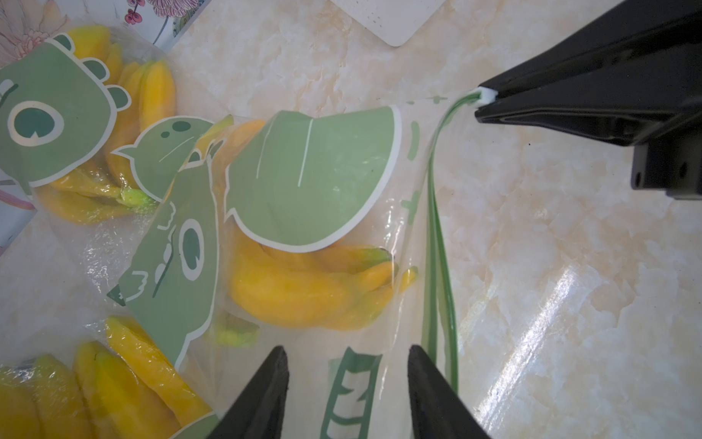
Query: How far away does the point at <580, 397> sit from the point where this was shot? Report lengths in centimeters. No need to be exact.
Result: Roughly 22 centimeters.
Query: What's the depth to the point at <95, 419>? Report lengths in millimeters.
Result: It's about 227 millimeters away.
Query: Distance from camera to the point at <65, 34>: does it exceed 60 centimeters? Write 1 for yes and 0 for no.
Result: 0
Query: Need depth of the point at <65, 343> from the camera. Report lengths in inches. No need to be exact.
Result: Maybe 12 inches.
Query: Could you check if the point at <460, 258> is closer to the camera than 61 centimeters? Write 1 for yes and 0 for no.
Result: 1
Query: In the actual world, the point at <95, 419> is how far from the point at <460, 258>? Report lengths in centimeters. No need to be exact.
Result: Approximately 36 centimeters.
